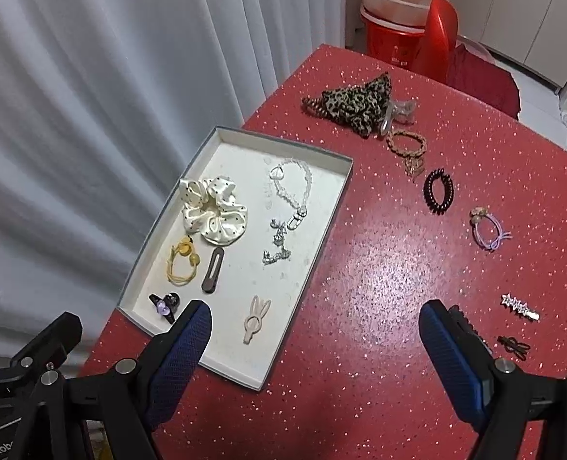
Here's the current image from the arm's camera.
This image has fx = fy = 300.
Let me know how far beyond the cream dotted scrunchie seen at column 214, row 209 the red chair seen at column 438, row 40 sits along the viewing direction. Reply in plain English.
226 millimeters, approximately.
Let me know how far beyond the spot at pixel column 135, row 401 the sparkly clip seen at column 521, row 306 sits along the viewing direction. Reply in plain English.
207 millimeters, approximately.
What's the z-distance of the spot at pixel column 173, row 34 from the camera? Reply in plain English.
It's roughly 457 millimeters from the lens.
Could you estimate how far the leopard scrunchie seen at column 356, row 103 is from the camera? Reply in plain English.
The depth is 400 millimeters.
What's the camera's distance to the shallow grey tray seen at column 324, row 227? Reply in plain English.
361 millimeters or so.
